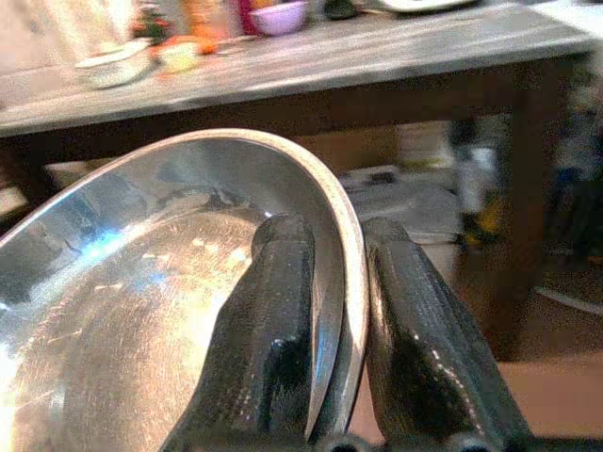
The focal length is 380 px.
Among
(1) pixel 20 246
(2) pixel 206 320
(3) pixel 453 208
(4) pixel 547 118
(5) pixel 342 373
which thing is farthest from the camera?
(3) pixel 453 208

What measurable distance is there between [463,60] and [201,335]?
503 mm

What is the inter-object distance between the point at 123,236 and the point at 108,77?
0.801m

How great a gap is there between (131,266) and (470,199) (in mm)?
1005

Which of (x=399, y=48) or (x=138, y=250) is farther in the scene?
(x=399, y=48)

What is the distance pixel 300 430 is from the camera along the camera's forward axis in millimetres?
62

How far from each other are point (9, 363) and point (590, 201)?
3.608 ft

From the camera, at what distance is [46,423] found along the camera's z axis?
0.139m

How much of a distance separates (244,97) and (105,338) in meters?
0.486

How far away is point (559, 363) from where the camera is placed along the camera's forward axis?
870 mm

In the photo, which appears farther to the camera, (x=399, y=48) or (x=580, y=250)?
(x=580, y=250)

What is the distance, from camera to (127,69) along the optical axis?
842 millimetres

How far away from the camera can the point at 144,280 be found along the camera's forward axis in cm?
17.3

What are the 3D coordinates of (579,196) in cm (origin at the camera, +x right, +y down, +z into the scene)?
(65.3, -5.7, 89.8)

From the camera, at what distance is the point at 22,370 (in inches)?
6.31

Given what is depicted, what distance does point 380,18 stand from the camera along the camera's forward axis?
0.899 metres

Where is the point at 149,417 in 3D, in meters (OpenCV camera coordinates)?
(-0.051, 0.066, 0.127)

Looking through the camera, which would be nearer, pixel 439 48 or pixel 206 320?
pixel 206 320

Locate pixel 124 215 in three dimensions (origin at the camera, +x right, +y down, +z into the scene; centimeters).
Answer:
(-8.6, -0.3, 18.6)

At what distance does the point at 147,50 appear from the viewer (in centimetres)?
95.1

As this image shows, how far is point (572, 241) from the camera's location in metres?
0.975

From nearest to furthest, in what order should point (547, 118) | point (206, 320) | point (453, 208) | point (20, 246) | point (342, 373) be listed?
1. point (342, 373)
2. point (206, 320)
3. point (20, 246)
4. point (547, 118)
5. point (453, 208)

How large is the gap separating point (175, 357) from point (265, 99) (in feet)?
1.636
